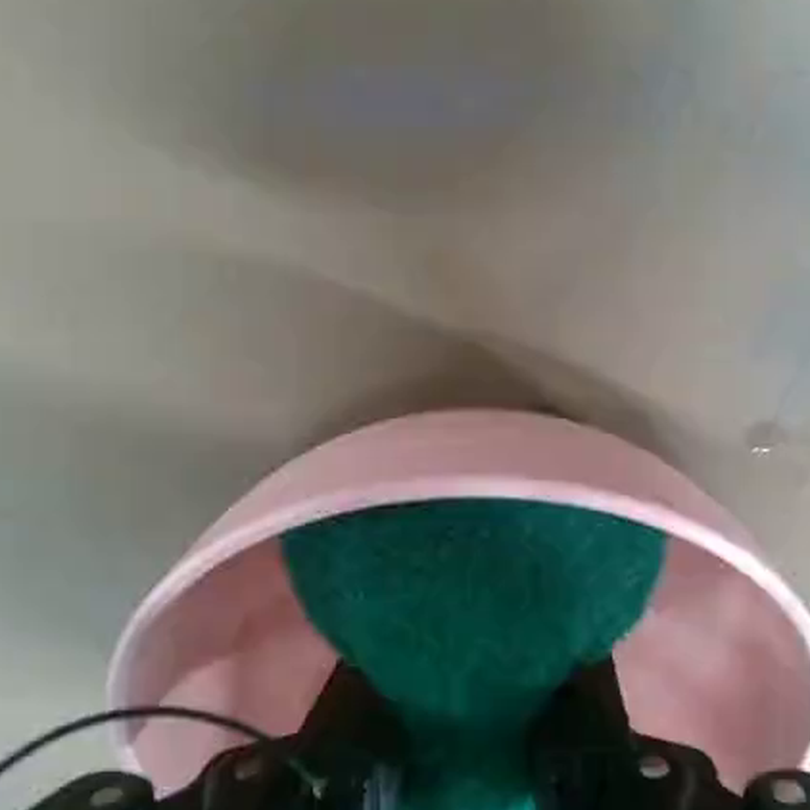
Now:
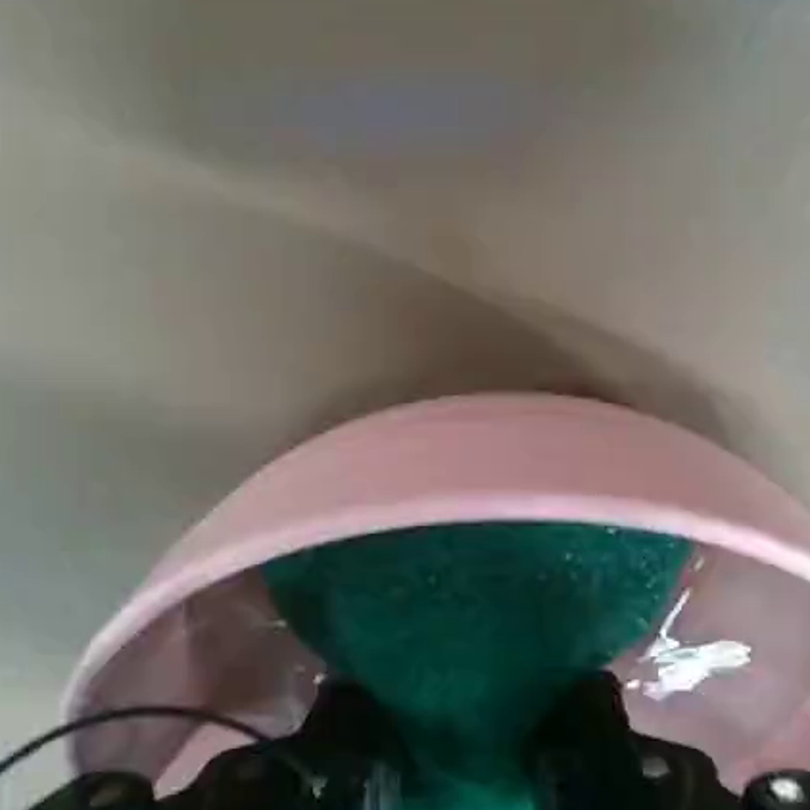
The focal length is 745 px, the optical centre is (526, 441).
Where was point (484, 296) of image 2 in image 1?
[459, 330]
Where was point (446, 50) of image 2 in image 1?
[427, 138]
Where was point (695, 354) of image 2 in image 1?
[636, 378]
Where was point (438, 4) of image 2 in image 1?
[421, 104]
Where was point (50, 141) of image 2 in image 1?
[110, 205]
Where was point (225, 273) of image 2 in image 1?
[246, 311]
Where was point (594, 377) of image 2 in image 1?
[552, 397]
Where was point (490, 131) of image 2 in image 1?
[463, 199]
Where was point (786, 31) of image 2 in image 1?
[693, 125]
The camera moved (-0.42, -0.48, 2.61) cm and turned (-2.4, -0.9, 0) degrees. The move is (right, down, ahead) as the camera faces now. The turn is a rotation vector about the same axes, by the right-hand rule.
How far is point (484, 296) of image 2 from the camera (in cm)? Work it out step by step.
Same point in image 1: (459, 330)
Lens distortion: small
Corrected for the turn = (459, 330) rotated by (2.4, 0.9, 0) degrees = (470, 298)
Shift in x = 470 - 484 = -14 px
Pixels from centre = 470 - 526 = -56 px
Depth = (focal length * move right - pixels from centre * move ahead) / shift = (745 * (-0.42) - (-56) * 2.61) / (-14) = (-312.9 - (-146.16)) / (-14) = -166.74 / (-14) = 11.9 cm
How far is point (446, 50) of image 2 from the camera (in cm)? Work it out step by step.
Same point in image 1: (427, 138)
Lens distortion: small
Corrected for the turn = (427, 138) rotated by (2.4, 0.9, 0) degrees = (437, 102)
Shift in y = 102 - 50 = 52 px
Pixels from centre = 102 - 441 = -339 px
Depth = (focal length * move down - pixels from centre * move ahead) / shift = (745 * (-0.48) - (-339) * 2.61) / 52 = (-357.6 - (-884.79)) / 52 = 527.19 / 52 = 10.1 cm
